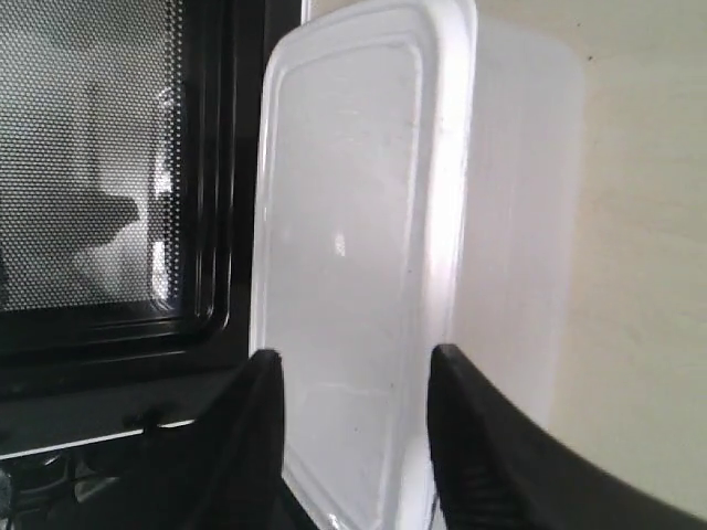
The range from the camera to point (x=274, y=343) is 24.3 cm.
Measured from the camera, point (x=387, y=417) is 16.8 cm away.
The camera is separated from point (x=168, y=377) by 30.5 cm.
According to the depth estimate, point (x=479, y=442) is 8.1 cm from the camera.
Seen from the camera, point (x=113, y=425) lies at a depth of 29.5 cm.
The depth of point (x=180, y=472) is 7.3 cm.
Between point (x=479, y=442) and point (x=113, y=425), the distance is 26.9 cm.
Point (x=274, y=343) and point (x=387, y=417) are 8.8 cm apart.
